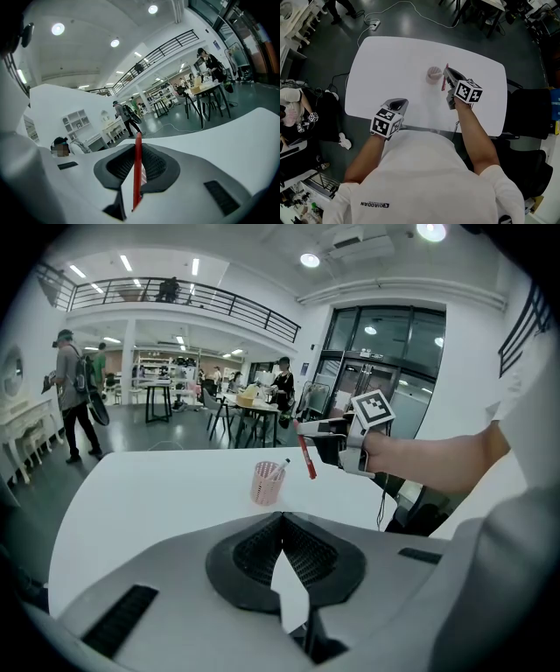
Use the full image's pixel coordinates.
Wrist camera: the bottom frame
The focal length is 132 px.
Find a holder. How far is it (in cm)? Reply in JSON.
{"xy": [265, 482], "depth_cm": 32.7}
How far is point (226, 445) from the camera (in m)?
2.07
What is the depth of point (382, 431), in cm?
22.2
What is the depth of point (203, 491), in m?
0.34
